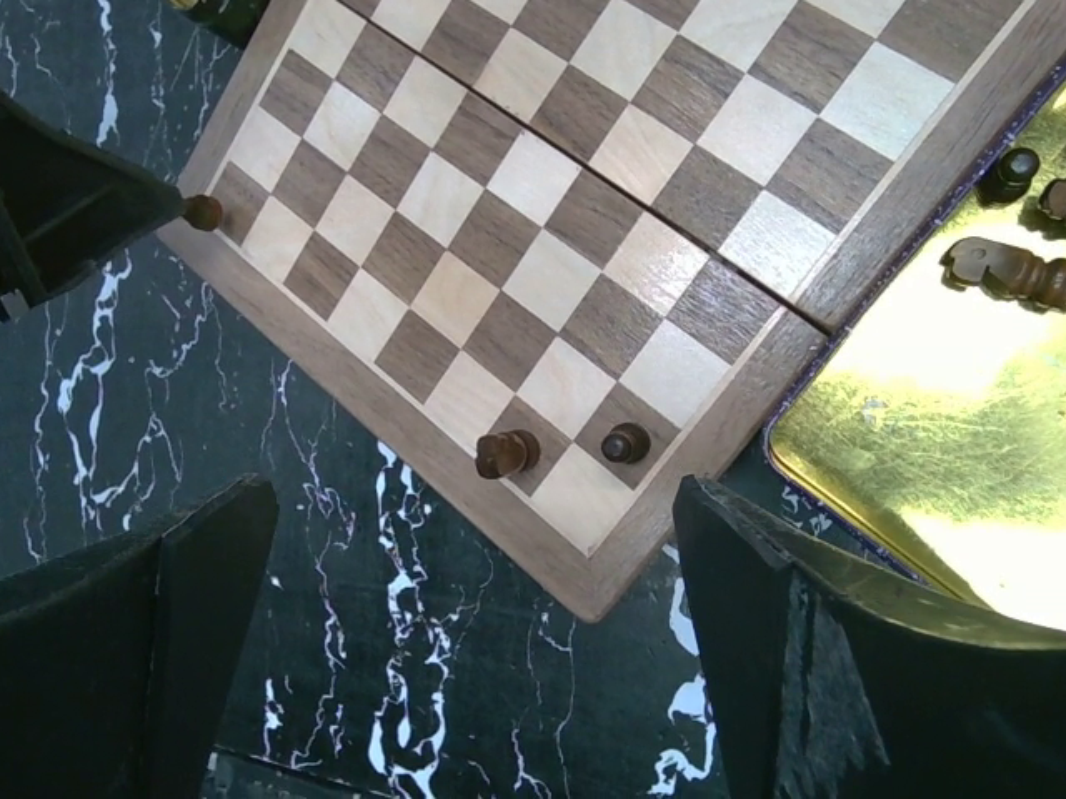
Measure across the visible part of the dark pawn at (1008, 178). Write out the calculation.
Physical span ≈ 2.4 cm
Edges: (983, 204), (1035, 152)
Span in pixels = sqrt((1035 - 983)^2 + (204 - 152)^2) = 74 px
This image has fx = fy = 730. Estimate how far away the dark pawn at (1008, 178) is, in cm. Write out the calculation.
Distance from the camera = focal length * physical span / span in pixels = 730 * 2.4 / 74 = 23.7 cm
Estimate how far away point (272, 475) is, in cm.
37.1
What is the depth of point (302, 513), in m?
0.365
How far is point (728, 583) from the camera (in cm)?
11.4
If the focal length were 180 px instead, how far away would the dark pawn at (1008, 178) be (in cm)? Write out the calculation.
Distance from the camera = focal length * physical span / span in pixels = 180 * 2.4 / 74 = 5.8 cm
